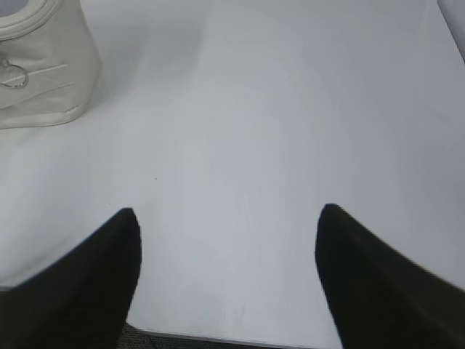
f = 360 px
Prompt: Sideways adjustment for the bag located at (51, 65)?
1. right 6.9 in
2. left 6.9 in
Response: 2

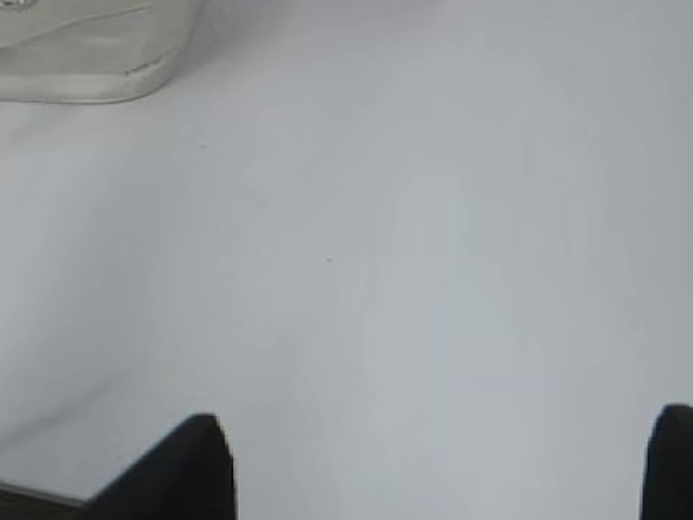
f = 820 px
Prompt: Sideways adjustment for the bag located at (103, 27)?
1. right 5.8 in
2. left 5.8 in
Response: 2

